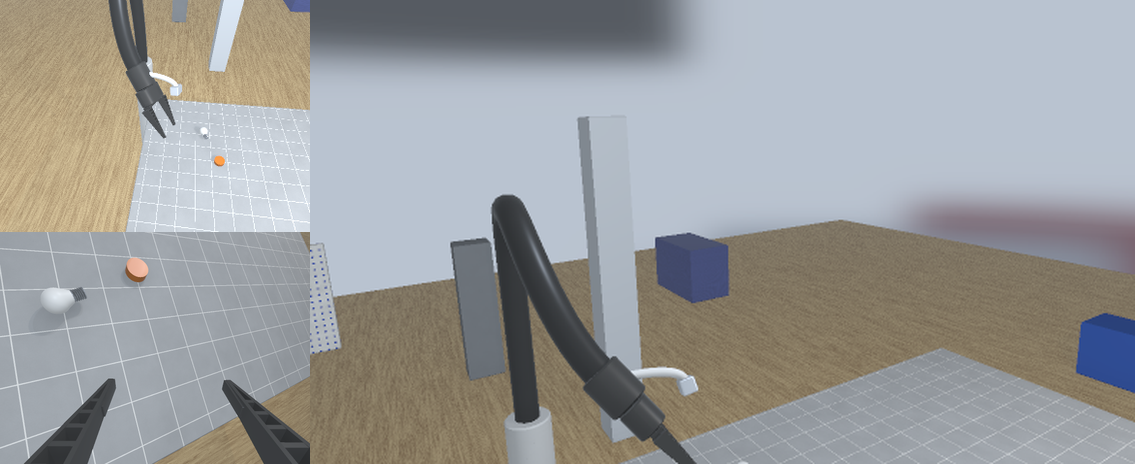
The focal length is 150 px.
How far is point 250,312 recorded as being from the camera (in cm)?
30.8

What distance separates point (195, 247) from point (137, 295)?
17.1 centimetres

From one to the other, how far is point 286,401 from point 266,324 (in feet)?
4.601

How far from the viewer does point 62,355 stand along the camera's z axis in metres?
0.170

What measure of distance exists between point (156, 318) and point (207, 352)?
0.099m

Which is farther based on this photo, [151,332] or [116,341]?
[151,332]

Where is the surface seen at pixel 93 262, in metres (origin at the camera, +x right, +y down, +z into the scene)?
(-0.083, -0.116, 0.211)

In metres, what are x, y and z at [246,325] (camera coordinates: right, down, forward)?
(0.177, -0.044, 0.294)

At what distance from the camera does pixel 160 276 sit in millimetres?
246

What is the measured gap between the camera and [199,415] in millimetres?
211

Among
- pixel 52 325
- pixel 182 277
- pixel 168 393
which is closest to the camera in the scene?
pixel 52 325

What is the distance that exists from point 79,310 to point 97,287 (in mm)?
41

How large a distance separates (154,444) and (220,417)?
0.354ft

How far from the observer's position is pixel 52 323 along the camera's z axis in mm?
174

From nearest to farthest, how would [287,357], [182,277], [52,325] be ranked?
[52,325] → [182,277] → [287,357]

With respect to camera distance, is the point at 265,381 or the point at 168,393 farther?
the point at 265,381

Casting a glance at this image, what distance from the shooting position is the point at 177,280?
0.258 meters

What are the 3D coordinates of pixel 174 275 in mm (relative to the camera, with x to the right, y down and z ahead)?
(33, -121, 258)

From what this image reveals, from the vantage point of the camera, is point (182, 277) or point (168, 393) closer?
point (168, 393)

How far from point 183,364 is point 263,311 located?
242 mm

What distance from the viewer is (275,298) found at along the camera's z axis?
0.354 m

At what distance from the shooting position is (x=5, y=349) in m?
0.153

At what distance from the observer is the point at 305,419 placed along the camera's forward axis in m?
1.310
